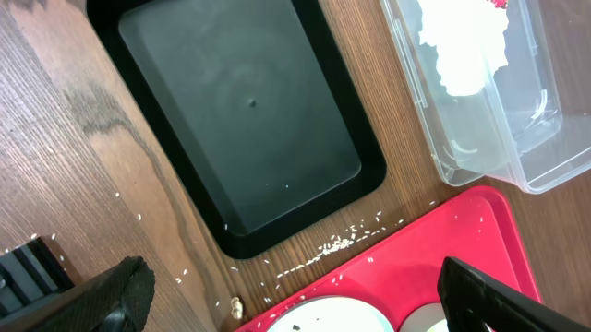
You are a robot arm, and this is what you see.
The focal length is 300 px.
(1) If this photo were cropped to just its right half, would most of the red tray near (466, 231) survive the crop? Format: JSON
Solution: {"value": "yes"}
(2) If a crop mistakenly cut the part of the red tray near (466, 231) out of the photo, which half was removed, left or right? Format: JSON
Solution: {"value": "right"}
